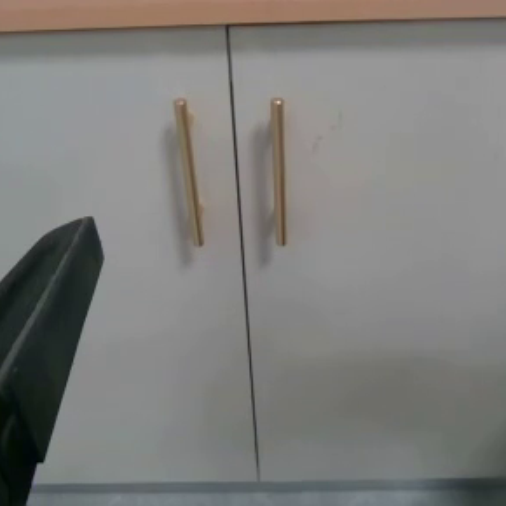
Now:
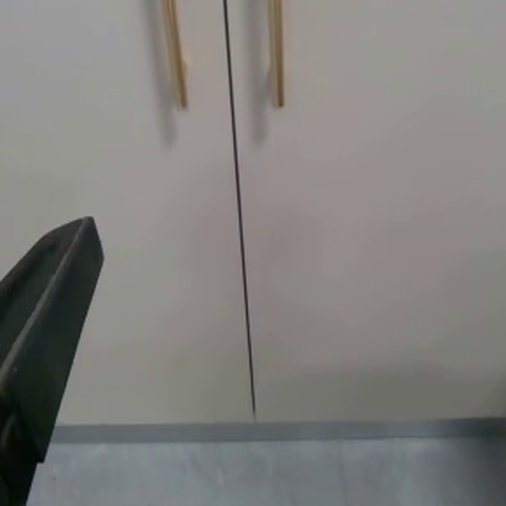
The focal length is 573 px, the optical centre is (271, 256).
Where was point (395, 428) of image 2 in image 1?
[386, 480]
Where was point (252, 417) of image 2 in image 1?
[255, 475]
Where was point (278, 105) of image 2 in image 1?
[281, 243]
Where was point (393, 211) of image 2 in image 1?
[382, 315]
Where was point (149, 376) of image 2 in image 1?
[164, 443]
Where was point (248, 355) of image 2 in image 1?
[253, 426]
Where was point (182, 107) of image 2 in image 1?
[198, 243]
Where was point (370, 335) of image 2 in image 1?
[363, 411]
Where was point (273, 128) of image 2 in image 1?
[276, 255]
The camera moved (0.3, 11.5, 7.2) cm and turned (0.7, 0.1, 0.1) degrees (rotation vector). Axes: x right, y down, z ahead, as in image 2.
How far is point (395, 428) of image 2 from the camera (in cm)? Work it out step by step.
In image 1: (386, 480)
Lens distortion: small
Without the rotation = (386, 480) rotated by (-0.7, -0.1, -0.1) degrees = (386, 488)
Shift in y = 488 - 428 = 60 px
Pixels from centre = 488 - 256 = 232 px
Depth = (focal length * move down - pixels from centre * move ahead) / shift = (573 * 11.5 - 232 * 7.2) / 60 = (6589.5 - 1670.4) / 60 = 4919.1 / 60 = 82.0 cm
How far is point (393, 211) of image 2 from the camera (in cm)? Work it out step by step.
In image 1: (382, 315)
Lens distortion: small
Without the rotation = (382, 315) rotated by (-0.7, -0.1, -0.1) degrees = (381, 322)
Shift in y = 322 - 211 = 111 px
Pixels from centre = 322 - 256 = 66 px
Depth = (focal length * move down - pixels from centre * move ahead) / shift = (573 * 11.5 - 66 * 7.2) / 111 = (6589.5 - 475.2) / 111 = 6114.3 / 111 = 55.1 cm
